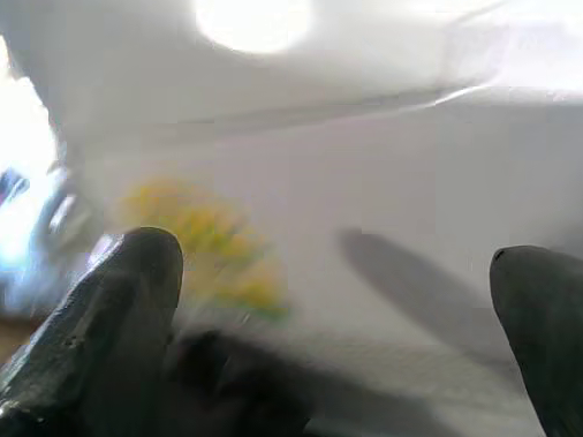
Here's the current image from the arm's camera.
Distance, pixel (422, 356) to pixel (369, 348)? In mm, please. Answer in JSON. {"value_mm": 24}
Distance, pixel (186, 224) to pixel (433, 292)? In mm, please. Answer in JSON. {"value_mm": 108}
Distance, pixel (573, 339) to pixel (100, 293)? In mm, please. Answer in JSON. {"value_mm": 71}
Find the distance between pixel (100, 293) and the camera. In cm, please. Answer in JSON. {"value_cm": 6.9}
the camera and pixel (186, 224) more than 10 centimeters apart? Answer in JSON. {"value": true}
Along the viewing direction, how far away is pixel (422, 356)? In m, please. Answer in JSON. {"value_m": 0.195}
